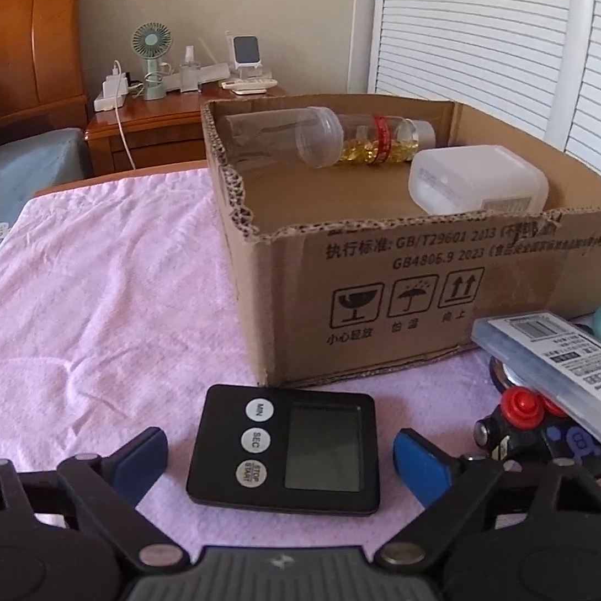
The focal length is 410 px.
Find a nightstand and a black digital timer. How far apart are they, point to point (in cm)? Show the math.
Nightstand: pixel (181, 115), depth: about 73.6 cm
Black digital timer: pixel (287, 451), depth: about 14.7 cm
Offset in the image plane: about 53.2 cm
Depth offset = 73.6 - 14.7 = 58.9 cm
Distance = sqrt(offset in the image plane^2 + depth offset^2) = sqrt(53.2^2 + 58.9^2) = 79.4 cm
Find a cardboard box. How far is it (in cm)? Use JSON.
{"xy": [441, 275], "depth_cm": 15.0}
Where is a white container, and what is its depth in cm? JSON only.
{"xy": [479, 183], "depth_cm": 21.7}
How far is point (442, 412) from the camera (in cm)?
16.9
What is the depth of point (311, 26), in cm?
97.2
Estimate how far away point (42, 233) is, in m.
0.279
